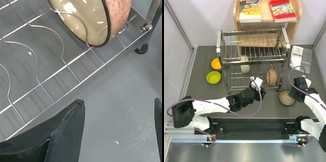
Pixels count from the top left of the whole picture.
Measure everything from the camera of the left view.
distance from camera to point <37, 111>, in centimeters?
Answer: 30.5 cm
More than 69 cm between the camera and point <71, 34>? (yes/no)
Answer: no
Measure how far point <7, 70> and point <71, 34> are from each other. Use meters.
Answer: 0.106 m
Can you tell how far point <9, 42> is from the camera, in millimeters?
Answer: 343 mm
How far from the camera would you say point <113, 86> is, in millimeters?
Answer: 315 mm
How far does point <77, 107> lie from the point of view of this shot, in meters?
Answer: 0.131 m
